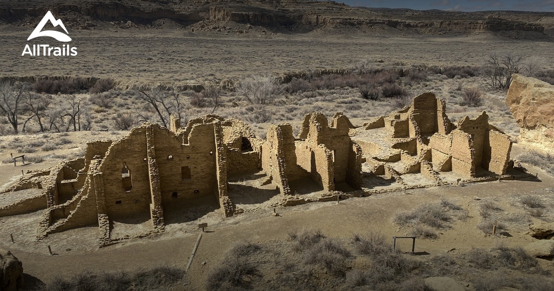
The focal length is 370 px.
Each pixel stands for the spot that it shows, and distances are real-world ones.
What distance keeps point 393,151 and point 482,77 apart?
42.6 metres

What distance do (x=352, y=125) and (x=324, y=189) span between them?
11.1 m

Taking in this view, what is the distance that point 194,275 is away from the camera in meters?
10.4

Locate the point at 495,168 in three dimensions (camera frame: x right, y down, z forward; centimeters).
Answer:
(1065, 111, 1798)

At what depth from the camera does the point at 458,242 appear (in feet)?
38.4

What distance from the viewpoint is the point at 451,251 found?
1107 centimetres

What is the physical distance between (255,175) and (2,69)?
5094 cm

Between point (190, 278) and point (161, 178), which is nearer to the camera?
point (190, 278)

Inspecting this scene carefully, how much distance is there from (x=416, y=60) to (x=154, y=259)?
6843 centimetres

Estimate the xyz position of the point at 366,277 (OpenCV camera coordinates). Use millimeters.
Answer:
(2338, 3432, 9609)

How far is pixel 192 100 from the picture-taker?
38.9 meters

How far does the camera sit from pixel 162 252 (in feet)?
38.4

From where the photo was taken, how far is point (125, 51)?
7162 centimetres

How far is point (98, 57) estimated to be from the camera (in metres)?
63.8

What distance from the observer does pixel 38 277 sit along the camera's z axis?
10.6 metres

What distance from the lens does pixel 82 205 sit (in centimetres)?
1364

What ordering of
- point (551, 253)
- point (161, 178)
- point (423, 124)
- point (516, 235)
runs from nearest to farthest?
1. point (551, 253)
2. point (516, 235)
3. point (161, 178)
4. point (423, 124)

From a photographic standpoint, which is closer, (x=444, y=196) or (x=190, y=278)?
(x=190, y=278)

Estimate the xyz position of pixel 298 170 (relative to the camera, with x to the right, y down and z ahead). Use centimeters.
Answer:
(103, 119, 1739)

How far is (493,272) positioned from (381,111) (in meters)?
26.6

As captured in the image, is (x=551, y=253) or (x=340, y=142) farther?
(x=340, y=142)

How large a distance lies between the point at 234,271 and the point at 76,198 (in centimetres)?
810

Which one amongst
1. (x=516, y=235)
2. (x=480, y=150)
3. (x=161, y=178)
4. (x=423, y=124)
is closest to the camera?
(x=516, y=235)
